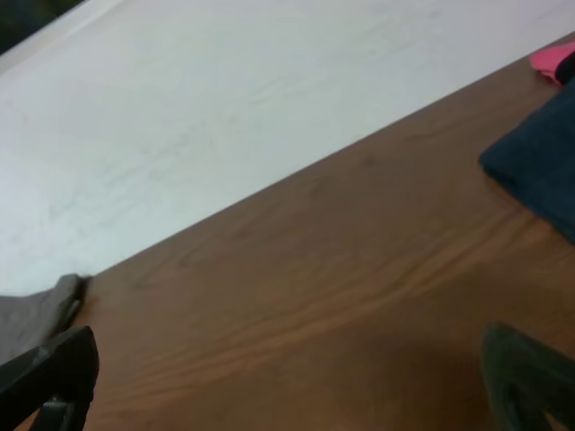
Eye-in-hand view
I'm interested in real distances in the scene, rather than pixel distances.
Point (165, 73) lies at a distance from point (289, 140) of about 0.212 m.
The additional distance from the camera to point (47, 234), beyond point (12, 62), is 0.130 m.
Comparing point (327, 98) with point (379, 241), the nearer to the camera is point (379, 241).
